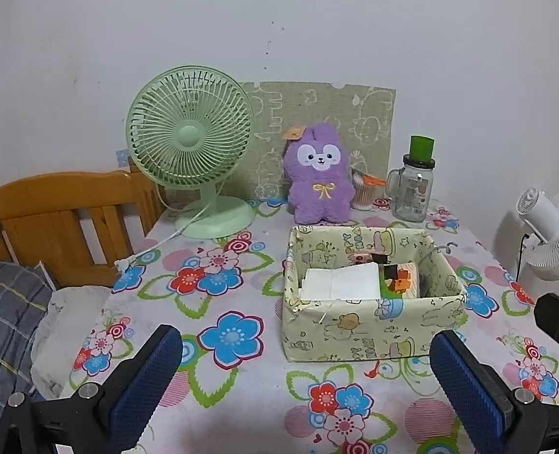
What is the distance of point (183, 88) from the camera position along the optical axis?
0.411 meters

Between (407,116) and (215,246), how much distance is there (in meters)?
0.532

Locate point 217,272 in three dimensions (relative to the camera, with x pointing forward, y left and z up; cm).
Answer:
(47.7, 10.1, -7.3)

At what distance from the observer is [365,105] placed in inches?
24.94

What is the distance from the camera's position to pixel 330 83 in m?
0.611

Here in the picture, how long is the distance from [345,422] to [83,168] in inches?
32.18

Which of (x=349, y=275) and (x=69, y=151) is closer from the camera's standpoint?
(x=349, y=275)

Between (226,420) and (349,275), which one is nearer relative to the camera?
(226,420)

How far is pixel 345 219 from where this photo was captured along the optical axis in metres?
0.615

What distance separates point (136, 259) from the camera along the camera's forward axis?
1.672 feet

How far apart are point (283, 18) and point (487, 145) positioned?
626mm

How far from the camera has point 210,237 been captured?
573 mm

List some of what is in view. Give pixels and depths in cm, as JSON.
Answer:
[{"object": "flower-print tabletop", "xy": [252, 447], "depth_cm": 22.7}]

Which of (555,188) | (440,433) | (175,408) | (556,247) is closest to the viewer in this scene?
(440,433)

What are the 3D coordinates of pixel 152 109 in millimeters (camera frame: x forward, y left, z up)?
(416, 202, 187)

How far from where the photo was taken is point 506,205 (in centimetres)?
74.5

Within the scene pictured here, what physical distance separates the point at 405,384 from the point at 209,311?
272mm

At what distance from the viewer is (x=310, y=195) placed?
23.33 inches
